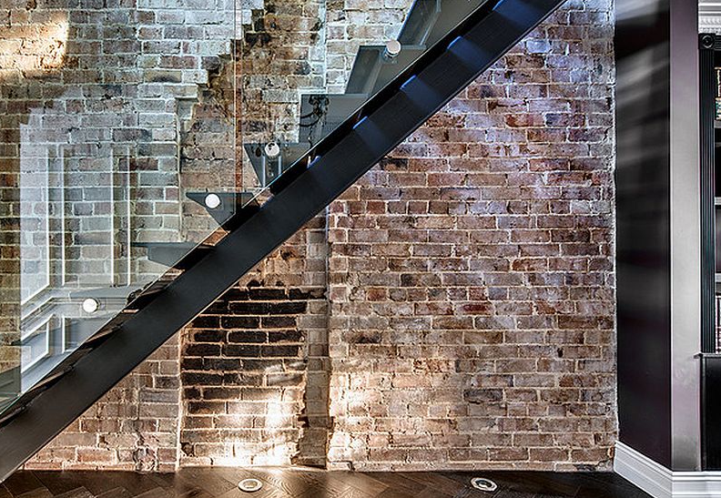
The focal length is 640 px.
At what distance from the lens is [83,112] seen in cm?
220

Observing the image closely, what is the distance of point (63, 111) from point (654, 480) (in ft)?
10.4

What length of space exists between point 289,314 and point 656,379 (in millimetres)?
1866

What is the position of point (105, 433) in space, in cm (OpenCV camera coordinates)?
(-139, 100, 338)

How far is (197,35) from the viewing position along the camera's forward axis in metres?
2.26

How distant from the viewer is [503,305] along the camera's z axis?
3553mm

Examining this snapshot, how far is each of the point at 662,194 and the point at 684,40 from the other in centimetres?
74

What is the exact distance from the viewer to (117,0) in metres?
2.22

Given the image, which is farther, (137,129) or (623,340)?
(623,340)

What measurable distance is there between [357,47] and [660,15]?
67.0 inches

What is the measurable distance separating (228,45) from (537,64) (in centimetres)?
191

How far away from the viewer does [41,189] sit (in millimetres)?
2194

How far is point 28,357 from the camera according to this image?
85.9 inches

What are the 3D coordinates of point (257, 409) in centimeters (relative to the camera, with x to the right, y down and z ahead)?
(-57, 87, 348)

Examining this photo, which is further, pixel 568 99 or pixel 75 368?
pixel 568 99

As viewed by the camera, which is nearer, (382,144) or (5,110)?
(5,110)

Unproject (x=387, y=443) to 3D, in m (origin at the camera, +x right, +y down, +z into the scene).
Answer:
(0.13, 1.04, 3.50)

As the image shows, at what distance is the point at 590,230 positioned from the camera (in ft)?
11.8

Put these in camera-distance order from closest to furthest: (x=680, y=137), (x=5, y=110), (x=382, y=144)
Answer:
(x=5, y=110) → (x=382, y=144) → (x=680, y=137)

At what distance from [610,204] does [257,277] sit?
6.40ft

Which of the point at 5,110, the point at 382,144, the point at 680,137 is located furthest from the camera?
the point at 680,137

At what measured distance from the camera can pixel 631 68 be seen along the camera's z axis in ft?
11.3

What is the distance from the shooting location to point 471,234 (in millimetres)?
3519
